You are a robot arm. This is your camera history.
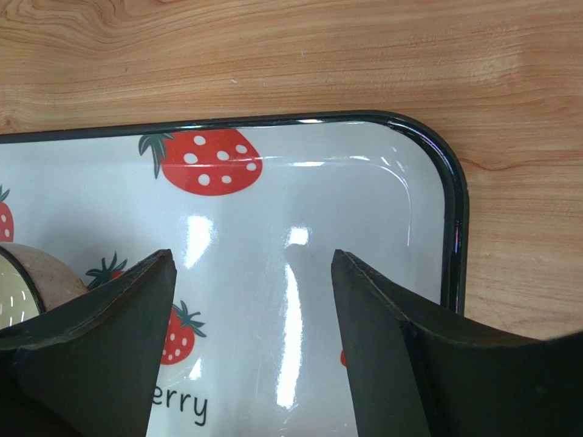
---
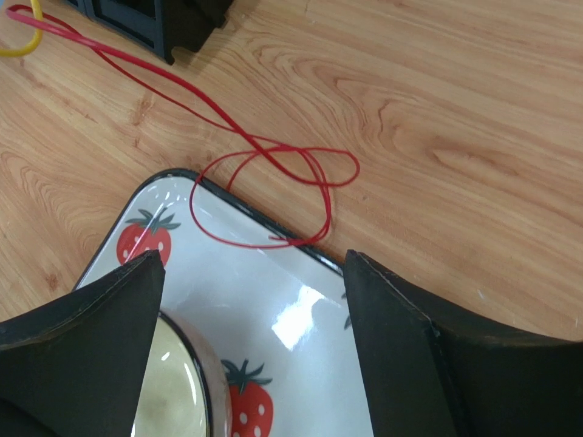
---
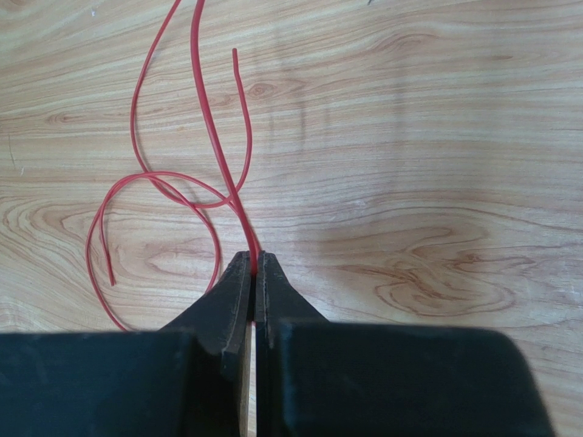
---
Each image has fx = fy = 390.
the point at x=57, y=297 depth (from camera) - 25.6 cm
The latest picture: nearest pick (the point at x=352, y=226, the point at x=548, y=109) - the point at x=548, y=109
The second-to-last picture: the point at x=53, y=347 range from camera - 6.6 cm
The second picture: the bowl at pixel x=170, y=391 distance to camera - 23.6 cm
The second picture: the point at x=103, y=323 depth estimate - 8.9 cm
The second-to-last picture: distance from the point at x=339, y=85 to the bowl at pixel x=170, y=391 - 23.2 cm
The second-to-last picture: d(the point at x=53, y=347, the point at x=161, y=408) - 20.5 cm
